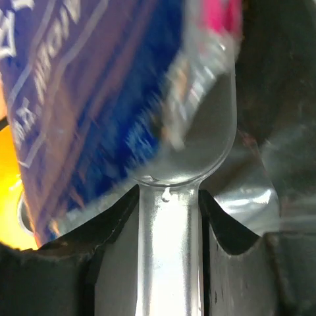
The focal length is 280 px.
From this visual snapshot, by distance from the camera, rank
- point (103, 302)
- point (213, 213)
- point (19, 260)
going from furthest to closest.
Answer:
point (213, 213)
point (103, 302)
point (19, 260)

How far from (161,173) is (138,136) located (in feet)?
0.063

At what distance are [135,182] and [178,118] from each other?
35 mm

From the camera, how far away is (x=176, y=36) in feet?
0.378

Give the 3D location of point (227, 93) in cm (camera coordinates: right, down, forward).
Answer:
(3.1, -2.9, 12.4)

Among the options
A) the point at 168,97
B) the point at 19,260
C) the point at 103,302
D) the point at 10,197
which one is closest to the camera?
the point at 19,260

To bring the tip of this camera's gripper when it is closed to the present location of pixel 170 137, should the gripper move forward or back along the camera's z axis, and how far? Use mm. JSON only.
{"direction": "back", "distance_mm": 26}

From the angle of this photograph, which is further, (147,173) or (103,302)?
(147,173)

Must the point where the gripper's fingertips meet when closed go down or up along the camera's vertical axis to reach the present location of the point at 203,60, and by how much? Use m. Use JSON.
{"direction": "up", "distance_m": 0.058}

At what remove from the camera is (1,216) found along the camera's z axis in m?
0.327

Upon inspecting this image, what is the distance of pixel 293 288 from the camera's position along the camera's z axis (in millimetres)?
29

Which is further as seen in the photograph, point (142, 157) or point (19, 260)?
point (142, 157)

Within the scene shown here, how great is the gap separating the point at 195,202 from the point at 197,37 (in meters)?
0.070

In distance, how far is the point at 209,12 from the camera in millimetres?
115

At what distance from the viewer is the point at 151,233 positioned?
0.404 feet

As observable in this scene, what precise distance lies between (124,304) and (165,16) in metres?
0.108

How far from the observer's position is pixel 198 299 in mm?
118

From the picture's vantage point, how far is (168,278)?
12.0 cm

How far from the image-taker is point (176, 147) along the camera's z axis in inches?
4.90

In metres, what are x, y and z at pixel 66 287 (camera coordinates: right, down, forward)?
(-0.016, 0.023, 0.052)

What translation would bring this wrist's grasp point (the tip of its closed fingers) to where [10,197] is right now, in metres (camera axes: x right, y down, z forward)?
(-0.167, 0.026, 0.172)

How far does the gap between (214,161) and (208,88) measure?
0.106ft

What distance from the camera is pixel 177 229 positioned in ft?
0.401

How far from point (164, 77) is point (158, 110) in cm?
1.4

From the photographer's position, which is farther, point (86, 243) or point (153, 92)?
point (153, 92)

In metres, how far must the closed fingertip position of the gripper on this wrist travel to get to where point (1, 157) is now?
0.228

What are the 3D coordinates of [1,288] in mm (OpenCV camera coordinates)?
(-20, 16, 37)
